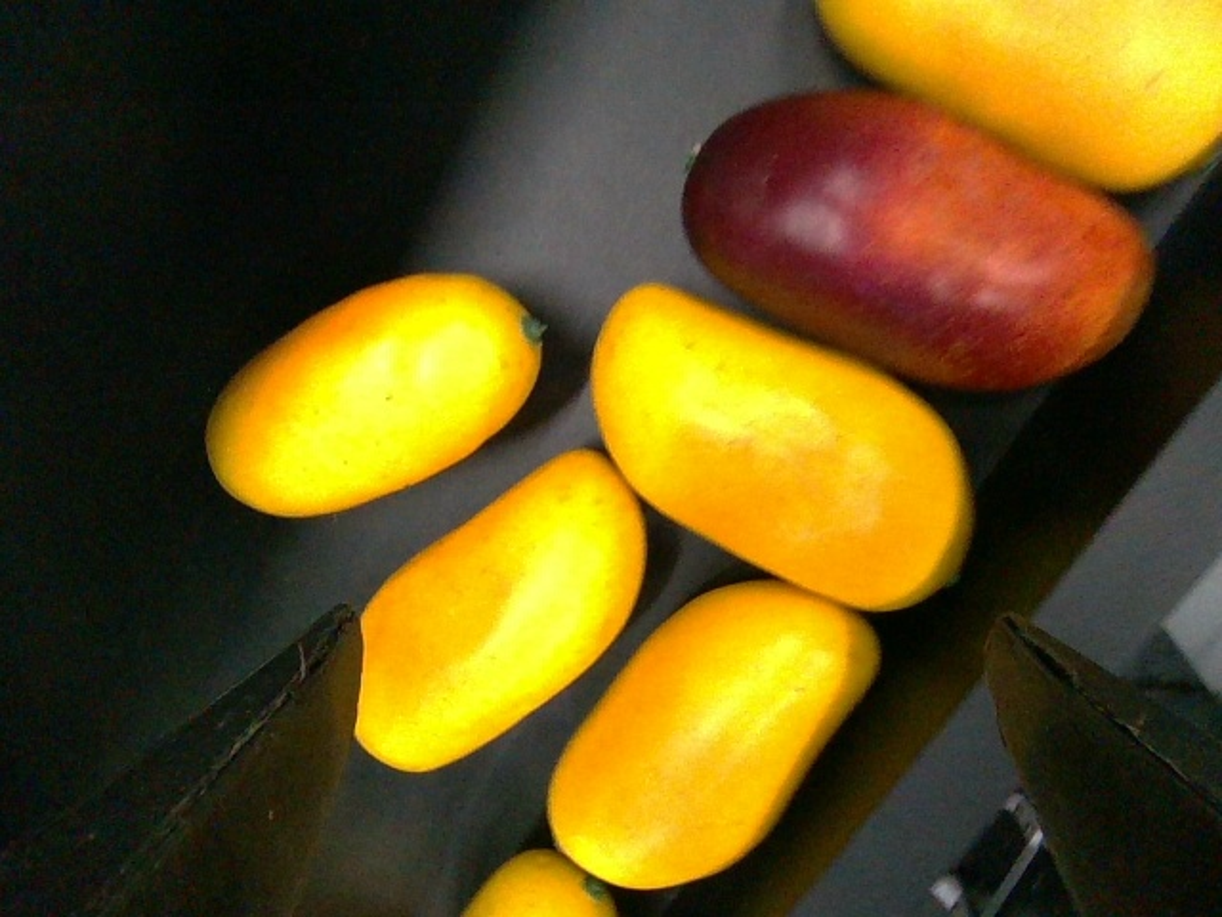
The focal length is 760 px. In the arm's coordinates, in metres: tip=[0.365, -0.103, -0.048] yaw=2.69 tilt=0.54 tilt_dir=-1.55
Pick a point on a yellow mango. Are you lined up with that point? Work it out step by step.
Yellow mango: at (711, 734)
Going straight down, the gripper lands at: (746, 534)
Gap right in the image ≈ -0.008 m
Gap up in the image ≈ -0.058 m
Image right, in the arm's axes = (cos(yaw), sin(yaw)) = (cos(2.69), sin(2.69)) = (-0.900, 0.436)
Image up, in the arm's axes = (-sin(yaw), cos(yaw)) = (-0.436, -0.900)
Move = gap right × image right + gap up × image up = -0.008 × (-0.900, 0.436) + (-0.058) × (-0.436, -0.900) = (0.032, 0.049) m
Goal = tip + move = (0.365, -0.103) + (0.032, 0.049) = (0.397, -0.054) m
Distance to move = √(0.032² + 0.049²) = 0.059 m
Lined up (within 0.02 m)? 0.059 ≥ 0.02, so no
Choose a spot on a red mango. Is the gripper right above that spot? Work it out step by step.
Red mango: at (917, 237)
Going straight down, the gripper lands at: (746, 534)
Gap right in the image ≈ 0.040 m
Gap up in the image ≈ 0.074 m
Image right, in the arm's axes = (cos(yaw), sin(yaw)) = (cos(2.69), sin(2.69)) = (-0.900, 0.436)
Image up, in the arm's axes = (-sin(yaw), cos(yaw)) = (-0.436, -0.900)
Move = gap right × image right + gap up × image up = 0.040 × (-0.900, 0.436) + 0.074 × (-0.436, -0.900) = (-0.068, -0.049) m
Goal = tip + move = (0.365, -0.103) + (-0.068, -0.049) = (0.297, -0.152) m
Distance to move = √((-0.068)² + (-0.049)²) = 0.084 m
Lined up (within 0.02 m)? 0.084 ≥ 0.02, so no
